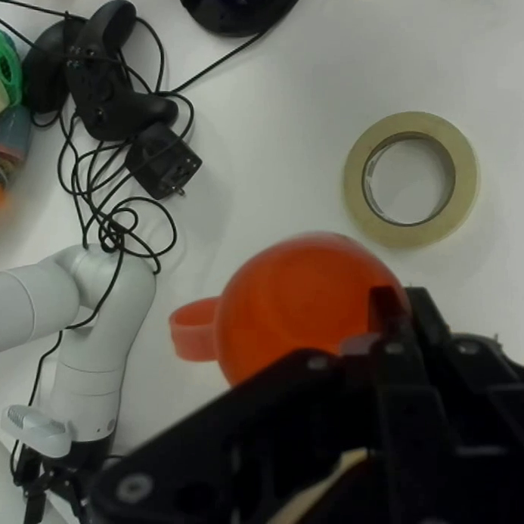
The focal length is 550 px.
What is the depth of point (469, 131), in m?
0.474
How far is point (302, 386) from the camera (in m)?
0.112
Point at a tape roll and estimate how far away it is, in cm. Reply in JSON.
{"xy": [407, 125], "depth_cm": 47.1}
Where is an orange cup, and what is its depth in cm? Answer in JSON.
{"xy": [289, 307], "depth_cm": 17.3}
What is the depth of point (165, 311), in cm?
59.3
